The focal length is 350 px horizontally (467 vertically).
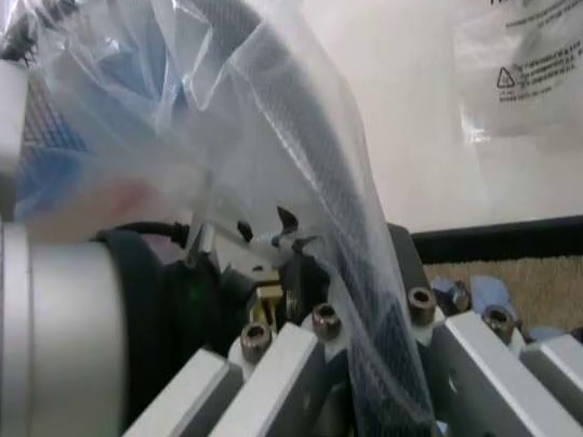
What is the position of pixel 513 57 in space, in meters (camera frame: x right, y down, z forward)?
(0.226, -0.123, 0.344)

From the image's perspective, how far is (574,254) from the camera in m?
0.464

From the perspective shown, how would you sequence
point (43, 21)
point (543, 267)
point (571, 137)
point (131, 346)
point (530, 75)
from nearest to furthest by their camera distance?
point (131, 346), point (43, 21), point (530, 75), point (571, 137), point (543, 267)

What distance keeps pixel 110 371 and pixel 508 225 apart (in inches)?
21.83

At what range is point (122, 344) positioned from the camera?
0.361 feet

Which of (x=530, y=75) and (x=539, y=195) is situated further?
(x=539, y=195)

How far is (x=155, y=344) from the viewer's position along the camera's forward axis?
118 mm

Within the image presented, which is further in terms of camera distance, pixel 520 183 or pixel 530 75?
pixel 520 183

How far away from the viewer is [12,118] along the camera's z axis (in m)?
0.134

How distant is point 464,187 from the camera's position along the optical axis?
1.673ft

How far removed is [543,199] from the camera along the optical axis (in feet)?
1.544

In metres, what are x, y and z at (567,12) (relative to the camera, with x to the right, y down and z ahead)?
(0.256, -0.143, 0.309)

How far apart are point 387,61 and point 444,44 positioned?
0.233 feet

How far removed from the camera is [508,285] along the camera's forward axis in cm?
48.6

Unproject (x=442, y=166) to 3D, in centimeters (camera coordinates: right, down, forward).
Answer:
(22.3, -5.8, 50.5)

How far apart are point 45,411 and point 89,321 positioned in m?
0.020

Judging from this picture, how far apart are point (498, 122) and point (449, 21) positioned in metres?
0.106

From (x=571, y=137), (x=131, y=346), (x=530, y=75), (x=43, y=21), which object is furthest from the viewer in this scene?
(x=571, y=137)

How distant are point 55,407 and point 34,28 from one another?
0.369 ft

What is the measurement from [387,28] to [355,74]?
0.066m

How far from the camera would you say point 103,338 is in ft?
0.352

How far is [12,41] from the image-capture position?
14.5cm
